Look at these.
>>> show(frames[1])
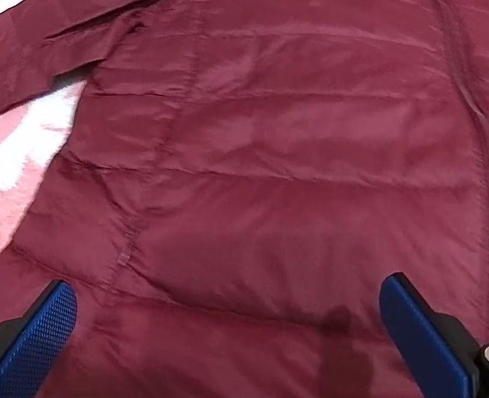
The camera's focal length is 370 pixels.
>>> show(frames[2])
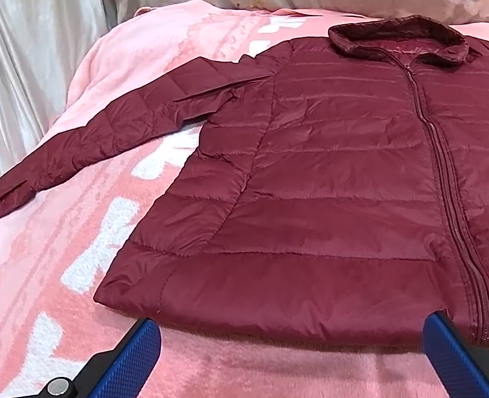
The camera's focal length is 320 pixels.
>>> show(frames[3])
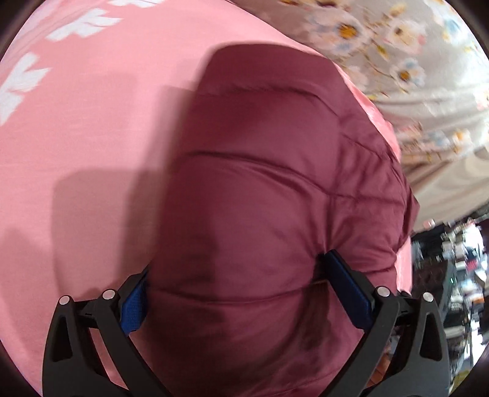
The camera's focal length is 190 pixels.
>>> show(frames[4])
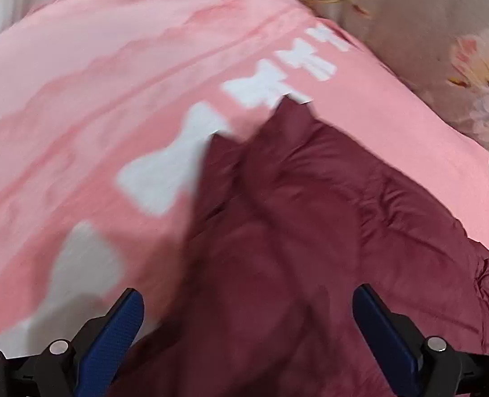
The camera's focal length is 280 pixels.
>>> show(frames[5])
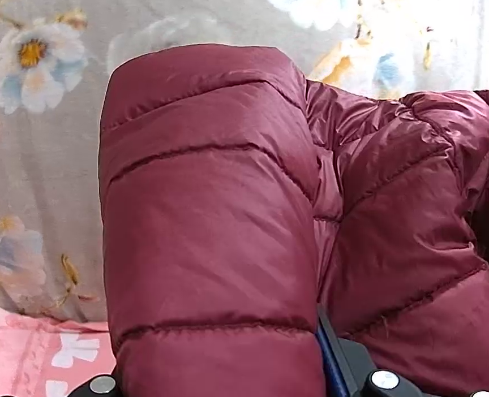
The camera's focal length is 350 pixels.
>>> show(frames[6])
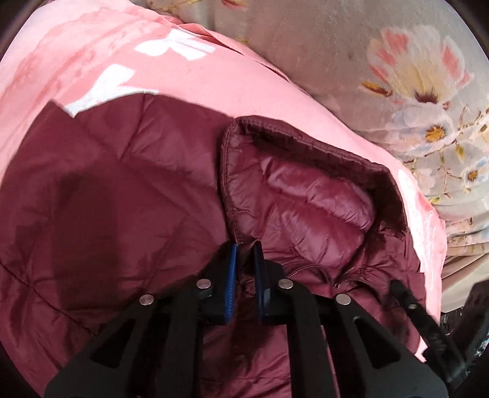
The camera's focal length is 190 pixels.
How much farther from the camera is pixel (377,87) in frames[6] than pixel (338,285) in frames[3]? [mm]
115 mm
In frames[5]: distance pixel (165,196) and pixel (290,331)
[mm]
46 mm
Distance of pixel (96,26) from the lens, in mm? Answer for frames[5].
468 mm
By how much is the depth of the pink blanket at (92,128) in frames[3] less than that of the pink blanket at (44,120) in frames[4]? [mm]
65 mm
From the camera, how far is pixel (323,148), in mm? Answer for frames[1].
177 mm
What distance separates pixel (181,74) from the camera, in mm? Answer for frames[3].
167 mm
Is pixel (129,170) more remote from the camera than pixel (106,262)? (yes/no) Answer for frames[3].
Yes
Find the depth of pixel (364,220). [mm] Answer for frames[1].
153 mm
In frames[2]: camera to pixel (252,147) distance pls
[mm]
328 mm
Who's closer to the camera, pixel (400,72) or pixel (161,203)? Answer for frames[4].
Pixel (161,203)
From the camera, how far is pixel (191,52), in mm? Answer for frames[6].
186 mm
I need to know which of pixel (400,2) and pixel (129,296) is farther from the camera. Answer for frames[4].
Pixel (400,2)
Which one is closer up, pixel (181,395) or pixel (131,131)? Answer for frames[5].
Pixel (181,395)
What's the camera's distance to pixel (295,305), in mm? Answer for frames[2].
165 mm
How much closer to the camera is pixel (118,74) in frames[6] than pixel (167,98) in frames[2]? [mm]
323 mm
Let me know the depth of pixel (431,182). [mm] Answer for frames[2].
226 mm
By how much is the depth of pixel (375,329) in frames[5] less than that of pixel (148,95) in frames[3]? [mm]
25 mm
